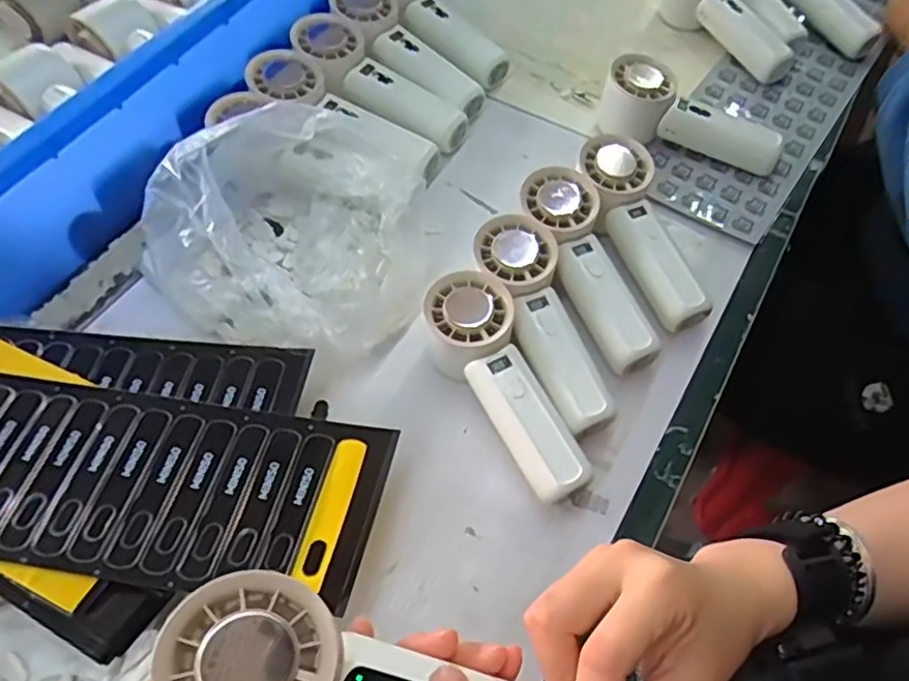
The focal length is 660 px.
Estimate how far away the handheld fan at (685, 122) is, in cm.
58.4
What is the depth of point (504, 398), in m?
0.386
